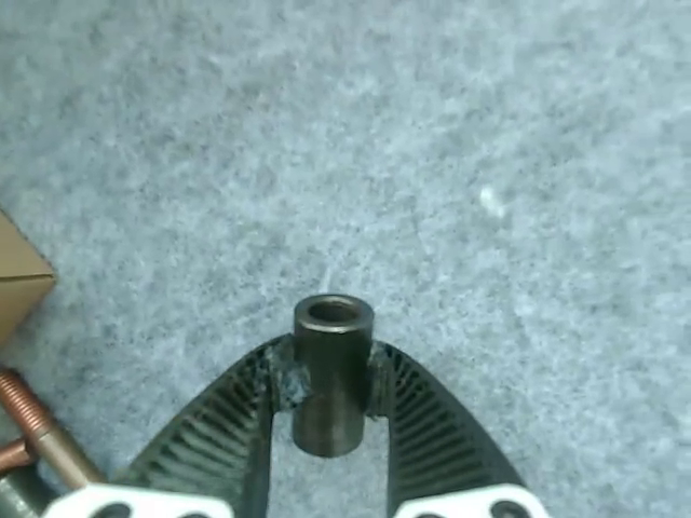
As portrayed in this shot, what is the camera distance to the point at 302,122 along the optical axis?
0.146 meters

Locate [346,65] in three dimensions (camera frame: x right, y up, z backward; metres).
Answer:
(-0.004, 0.057, -0.142)

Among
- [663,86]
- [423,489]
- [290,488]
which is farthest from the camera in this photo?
[290,488]

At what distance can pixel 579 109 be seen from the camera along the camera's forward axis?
12.9 cm

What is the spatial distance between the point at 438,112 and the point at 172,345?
111 mm

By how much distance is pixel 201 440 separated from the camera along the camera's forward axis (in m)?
0.087

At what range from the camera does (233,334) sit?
0.155 m

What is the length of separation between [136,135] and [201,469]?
0.118 m

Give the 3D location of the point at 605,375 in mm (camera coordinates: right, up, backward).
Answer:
(66, -31, -132)

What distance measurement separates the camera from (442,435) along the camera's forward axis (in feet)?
0.299

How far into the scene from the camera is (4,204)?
172 mm

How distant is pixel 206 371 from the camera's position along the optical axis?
0.158 metres

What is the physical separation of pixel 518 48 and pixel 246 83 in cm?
7.9

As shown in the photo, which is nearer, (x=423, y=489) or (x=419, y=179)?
(x=423, y=489)

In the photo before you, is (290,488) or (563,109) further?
(290,488)

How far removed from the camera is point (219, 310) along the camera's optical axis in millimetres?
156

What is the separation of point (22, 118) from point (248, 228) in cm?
9.3

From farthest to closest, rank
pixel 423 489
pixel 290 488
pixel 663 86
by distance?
pixel 290 488, pixel 663 86, pixel 423 489

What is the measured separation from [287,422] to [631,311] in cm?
10.5

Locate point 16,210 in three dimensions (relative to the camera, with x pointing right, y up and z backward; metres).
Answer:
(-0.120, 0.017, -0.171)

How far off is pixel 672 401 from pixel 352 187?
10.4 cm

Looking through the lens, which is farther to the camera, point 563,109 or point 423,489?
point 563,109

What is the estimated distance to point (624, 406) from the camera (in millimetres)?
131
